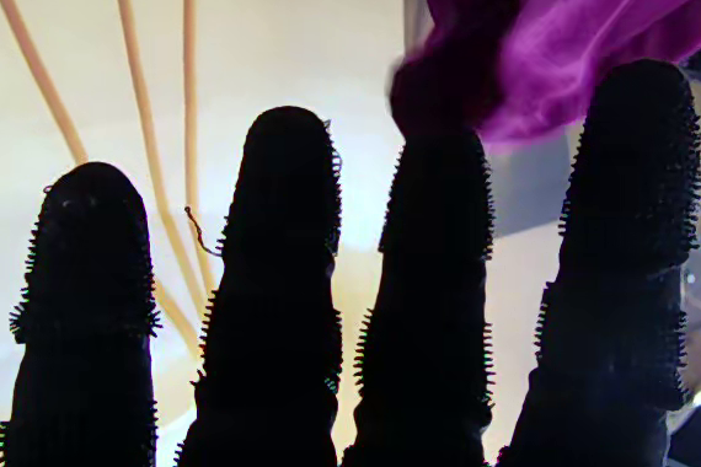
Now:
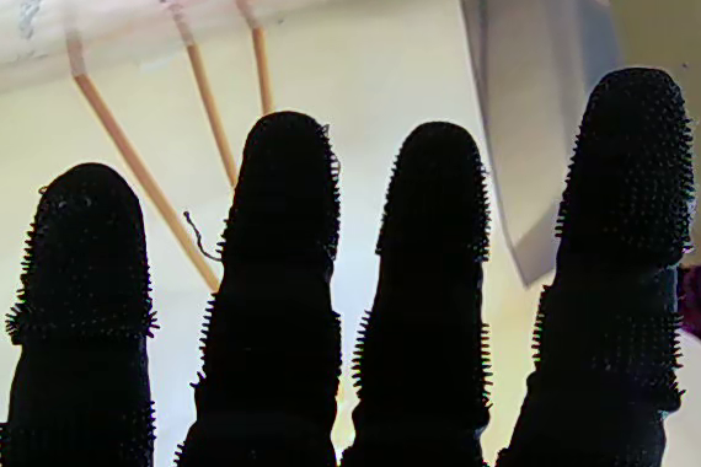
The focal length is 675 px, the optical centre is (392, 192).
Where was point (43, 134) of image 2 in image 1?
out of view
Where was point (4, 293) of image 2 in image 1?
out of view
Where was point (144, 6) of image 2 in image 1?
out of view
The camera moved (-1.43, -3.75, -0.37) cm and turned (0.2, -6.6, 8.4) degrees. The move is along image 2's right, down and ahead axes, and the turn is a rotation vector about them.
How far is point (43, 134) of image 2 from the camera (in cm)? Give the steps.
Same point in image 1: out of view, so can't triangulate
Depth ≈ 54.4 cm
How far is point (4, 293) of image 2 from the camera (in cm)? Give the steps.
Same point in image 1: out of view, so can't triangulate
Depth ≈ 52.9 cm
